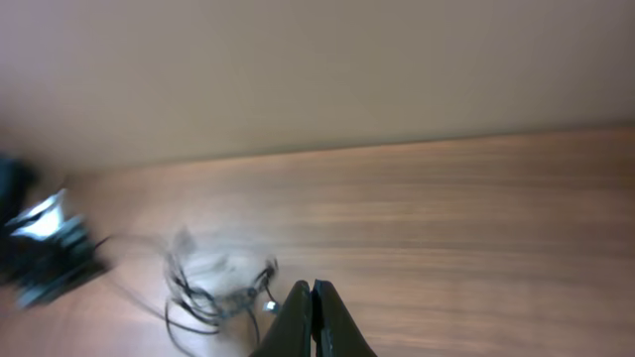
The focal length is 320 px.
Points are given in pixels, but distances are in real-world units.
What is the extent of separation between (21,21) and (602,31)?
91.0 centimetres

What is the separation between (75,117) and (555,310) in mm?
983

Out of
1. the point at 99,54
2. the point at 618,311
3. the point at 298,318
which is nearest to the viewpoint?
the point at 298,318

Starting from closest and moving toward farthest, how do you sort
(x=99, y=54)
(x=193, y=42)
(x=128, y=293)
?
(x=193, y=42) < (x=99, y=54) < (x=128, y=293)

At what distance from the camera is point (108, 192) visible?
837 millimetres

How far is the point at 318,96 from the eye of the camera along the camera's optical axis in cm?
61.0

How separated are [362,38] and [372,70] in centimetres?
6.3

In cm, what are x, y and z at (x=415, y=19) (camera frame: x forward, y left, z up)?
(47.0, -14.9, 23.3)

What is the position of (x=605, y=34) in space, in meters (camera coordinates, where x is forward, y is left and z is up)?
(0.456, -0.417, 0.205)

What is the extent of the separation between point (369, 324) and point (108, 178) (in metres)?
0.780

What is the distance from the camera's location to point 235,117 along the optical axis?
68.1cm

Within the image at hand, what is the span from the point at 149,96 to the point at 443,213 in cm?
61.7

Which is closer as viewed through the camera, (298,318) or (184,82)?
(298,318)

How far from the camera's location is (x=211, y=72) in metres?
0.591

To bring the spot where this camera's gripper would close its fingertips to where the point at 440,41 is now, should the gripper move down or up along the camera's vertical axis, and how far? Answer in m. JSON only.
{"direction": "up", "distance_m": 0.246}

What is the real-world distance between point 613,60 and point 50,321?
1120mm

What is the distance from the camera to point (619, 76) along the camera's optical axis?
1.659ft

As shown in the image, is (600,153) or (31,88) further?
(31,88)

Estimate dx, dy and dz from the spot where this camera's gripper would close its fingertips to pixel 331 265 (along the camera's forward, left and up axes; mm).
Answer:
(476, -32, -120)

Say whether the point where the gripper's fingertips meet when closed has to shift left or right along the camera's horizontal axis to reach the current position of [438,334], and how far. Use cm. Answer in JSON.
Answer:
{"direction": "right", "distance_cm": 18.2}

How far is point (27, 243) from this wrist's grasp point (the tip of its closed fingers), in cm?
39.4

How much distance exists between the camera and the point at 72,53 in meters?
0.584

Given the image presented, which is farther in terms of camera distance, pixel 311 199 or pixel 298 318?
pixel 311 199

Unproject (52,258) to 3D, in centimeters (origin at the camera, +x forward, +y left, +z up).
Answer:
(37.0, 30.5, -9.4)

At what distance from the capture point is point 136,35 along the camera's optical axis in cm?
54.0

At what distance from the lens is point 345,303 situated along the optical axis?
528mm

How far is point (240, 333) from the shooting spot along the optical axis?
54.3 cm
